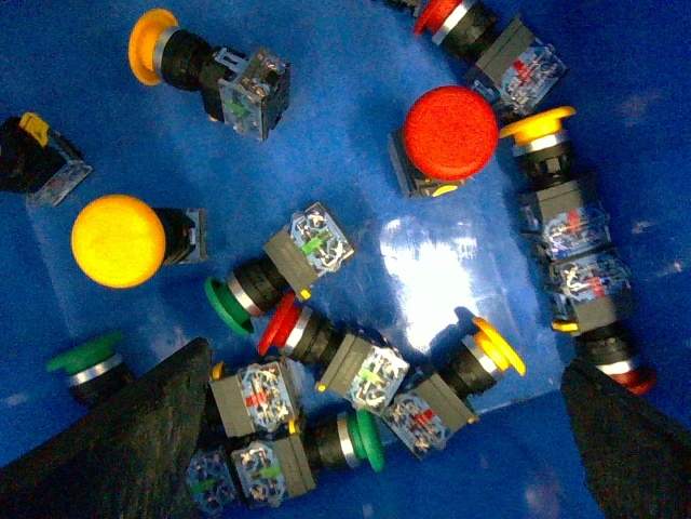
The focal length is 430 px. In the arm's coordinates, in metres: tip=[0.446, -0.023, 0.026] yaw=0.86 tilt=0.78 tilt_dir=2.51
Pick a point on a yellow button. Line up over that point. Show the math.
Yellow button: at (117, 241)
Where the gripper would land: (377, 368)
Gap right in the image ~ -0.105 m
Gap up in the image ~ 0.047 m
Image right, in the arm's axes = (cos(yaw), sin(yaw)) = (cos(0.86), sin(0.86)) = (0.652, 0.758)
Image up, in the arm's axes = (-sin(yaw), cos(yaw)) = (-0.758, 0.652)
Move = gap right * image right + gap up * image up = -0.105 * (0.652, 0.758) + 0.047 * (-0.758, 0.652) = (-0.104, -0.049) m
New position = tip + move = (0.446, -0.023) + (-0.104, -0.049) = (0.342, -0.072) m
Distance to move = sqrt((-0.104)**2 + (-0.049)**2) = 0.115 m
Lined up already (within 0.02 m)? 0.115 >= 0.02, so no
